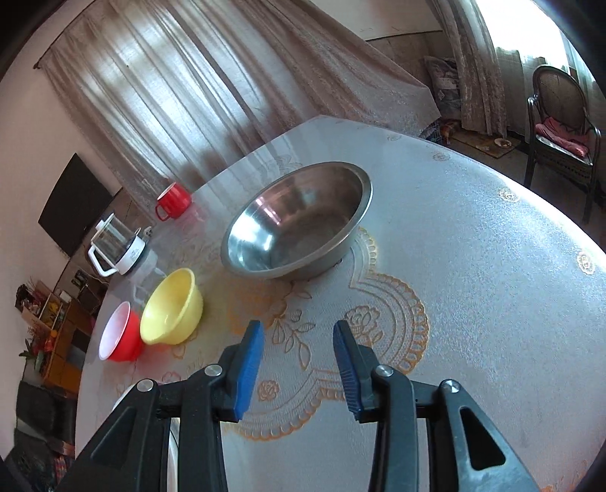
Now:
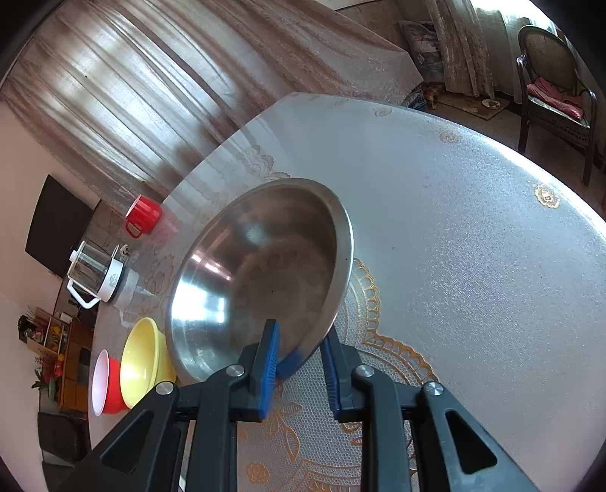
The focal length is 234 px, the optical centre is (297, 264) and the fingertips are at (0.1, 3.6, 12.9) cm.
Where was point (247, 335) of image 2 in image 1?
[281, 260]
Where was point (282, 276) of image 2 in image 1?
[319, 228]
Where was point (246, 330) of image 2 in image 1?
[281, 257]
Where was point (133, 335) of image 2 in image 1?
[164, 283]
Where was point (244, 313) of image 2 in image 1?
[283, 247]
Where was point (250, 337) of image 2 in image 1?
[283, 262]
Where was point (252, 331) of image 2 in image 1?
[285, 259]
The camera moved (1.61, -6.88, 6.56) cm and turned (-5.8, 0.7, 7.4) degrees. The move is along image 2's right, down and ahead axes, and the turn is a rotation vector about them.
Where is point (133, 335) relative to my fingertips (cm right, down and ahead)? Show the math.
In image 1: (164, 283)
Lens distortion: too large to triangulate
Estimated depth ≈ 24.3 cm
Right of the camera ≈ -21.8 cm
Down from the camera ≈ 9.4 cm
From the fingertips = (right, down, depth) − fingertips = (-21.8, 9.4, 24.3) − (0.1, 3.6, 12.9) = (-21.9, 5.8, 11.4) cm
If I closed now, would that point be between the fingertips? no
